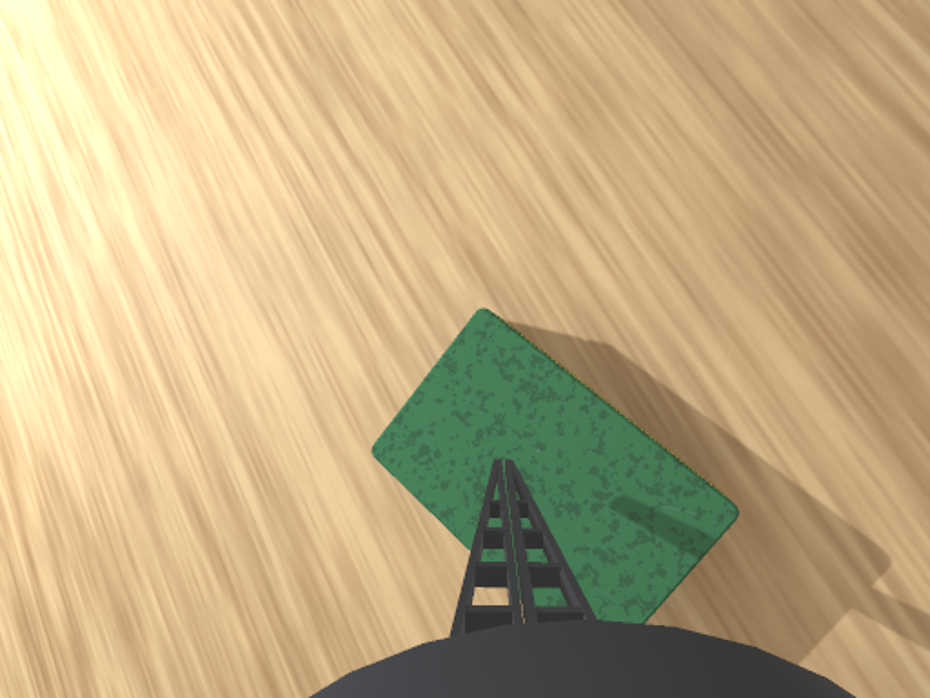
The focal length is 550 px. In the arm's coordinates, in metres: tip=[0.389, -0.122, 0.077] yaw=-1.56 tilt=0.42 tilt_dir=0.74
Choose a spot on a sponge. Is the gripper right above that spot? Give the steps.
Sponge: at (567, 462)
Going straight down, the gripper lands at: (516, 459)
Gap right in the image ~ 0.019 m
Gap up in the image ~ -0.001 m
Image right, in the arm's axes = (cos(yaw), sin(yaw)) = (cos(-1.56), sin(-1.56)) = (0.011, -1.000)
Image up, in the arm's axes = (-sin(yaw), cos(yaw)) = (1.000, 0.011)
Move = gap right * image right + gap up * image up = 0.019 * (0.011, -1.000) + (-0.001) * (1.000, 0.011) = (-0.001, -0.019) m
Target = tip + move = (0.389, -0.122) + (-0.001, -0.019) = (0.388, -0.141) m
Length of the move = sqrt((-0.001)**2 + (-0.019)**2) = 0.019 m
Lined up (within 0.02 m)? 0.019 < 0.02, so yes
